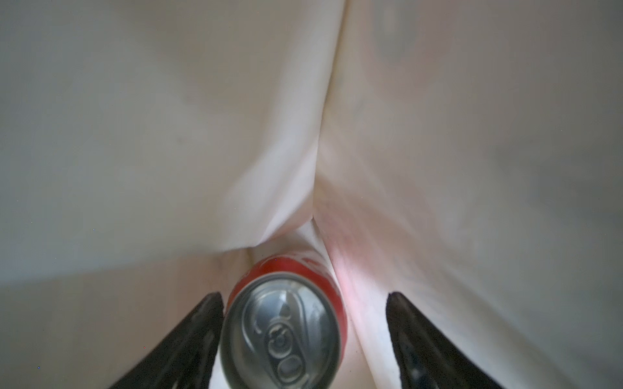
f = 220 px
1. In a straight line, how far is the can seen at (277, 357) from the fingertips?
About 1 inch
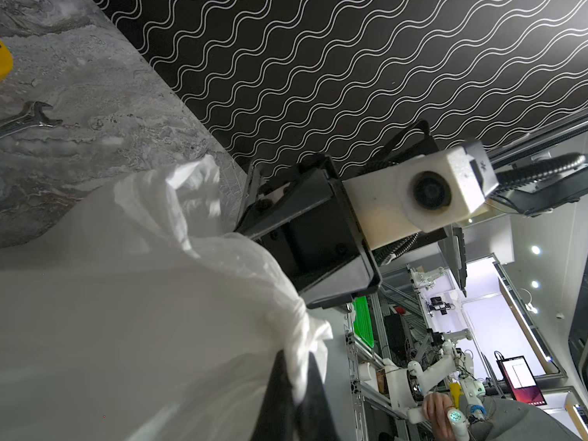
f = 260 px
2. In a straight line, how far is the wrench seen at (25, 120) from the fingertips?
About 15 inches
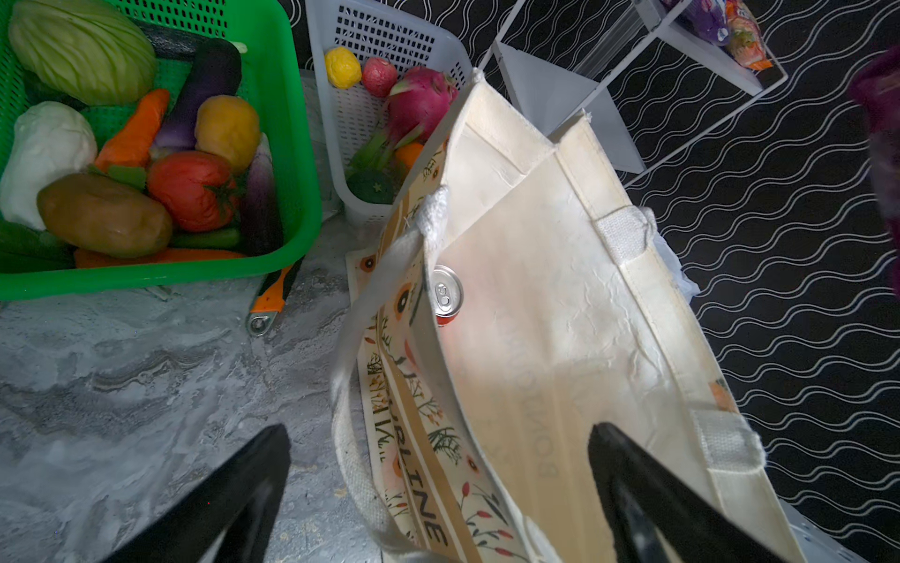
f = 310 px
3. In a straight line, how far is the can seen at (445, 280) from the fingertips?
About 10 inches
